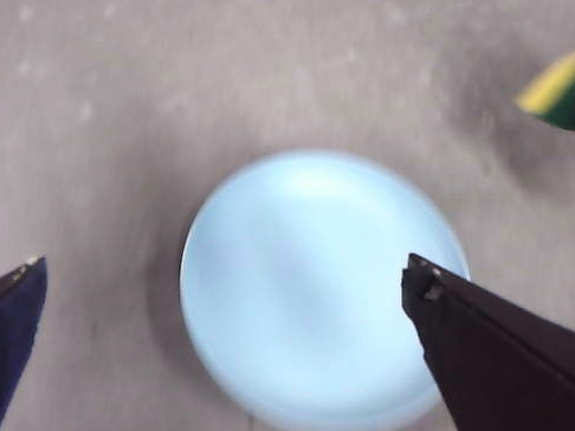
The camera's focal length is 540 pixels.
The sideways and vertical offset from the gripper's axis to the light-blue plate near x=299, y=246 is 0.057 m to the right and 0.130 m down.
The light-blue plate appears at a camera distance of 0.410 m.
